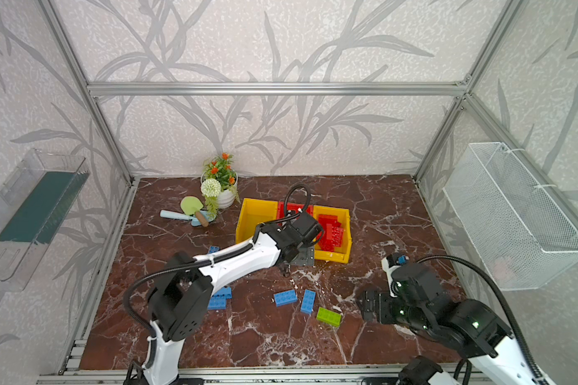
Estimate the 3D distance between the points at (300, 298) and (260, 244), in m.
0.386
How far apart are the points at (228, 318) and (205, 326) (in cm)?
6.9
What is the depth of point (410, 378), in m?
0.655
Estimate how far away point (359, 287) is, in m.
0.937
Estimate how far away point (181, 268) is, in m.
0.500
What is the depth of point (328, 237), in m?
0.981
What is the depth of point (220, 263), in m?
0.529
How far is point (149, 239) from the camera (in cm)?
105.3
